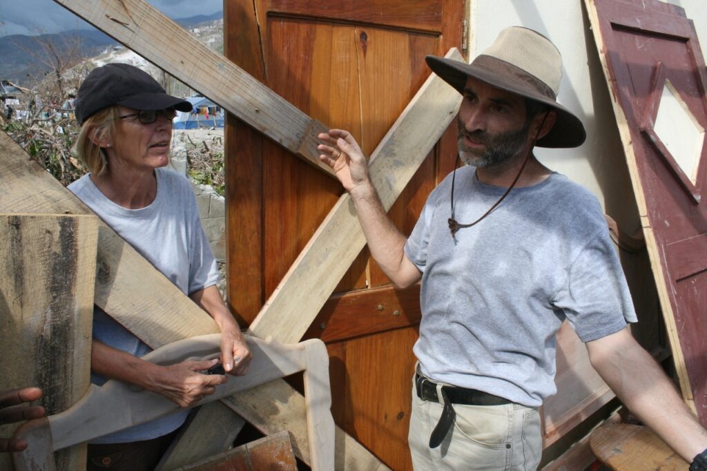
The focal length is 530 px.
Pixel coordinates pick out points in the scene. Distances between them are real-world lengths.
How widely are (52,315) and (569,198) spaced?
1.52 meters

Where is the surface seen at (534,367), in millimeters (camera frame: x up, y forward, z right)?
(-421, 1684, 578)

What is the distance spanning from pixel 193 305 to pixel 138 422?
1.21 ft

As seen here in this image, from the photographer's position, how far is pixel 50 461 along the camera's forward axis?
1396mm

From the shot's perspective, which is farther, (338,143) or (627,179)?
(627,179)

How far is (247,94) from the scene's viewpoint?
169 centimetres

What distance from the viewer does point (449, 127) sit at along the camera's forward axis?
2.31 metres

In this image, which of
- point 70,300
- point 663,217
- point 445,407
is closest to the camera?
point 70,300

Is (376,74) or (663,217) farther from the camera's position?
(663,217)

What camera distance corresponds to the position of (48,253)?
53.5 inches

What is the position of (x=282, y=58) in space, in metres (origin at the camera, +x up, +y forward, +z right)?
(0.63, 1.87, -0.25)

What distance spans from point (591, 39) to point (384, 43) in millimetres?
1502

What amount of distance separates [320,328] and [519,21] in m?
1.73

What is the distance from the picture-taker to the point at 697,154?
3.18 m

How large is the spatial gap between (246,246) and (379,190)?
561 mm

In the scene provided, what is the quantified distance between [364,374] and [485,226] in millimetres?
942

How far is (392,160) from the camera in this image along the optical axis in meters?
2.10

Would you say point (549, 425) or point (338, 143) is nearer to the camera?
point (338, 143)

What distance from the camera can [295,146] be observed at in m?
1.82

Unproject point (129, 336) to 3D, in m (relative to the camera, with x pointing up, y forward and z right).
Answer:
(-0.31, 1.62, -0.69)

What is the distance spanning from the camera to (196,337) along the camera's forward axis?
1.63 meters

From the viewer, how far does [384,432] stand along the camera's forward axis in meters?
2.37

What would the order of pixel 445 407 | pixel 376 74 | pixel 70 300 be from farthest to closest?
pixel 376 74 > pixel 445 407 > pixel 70 300
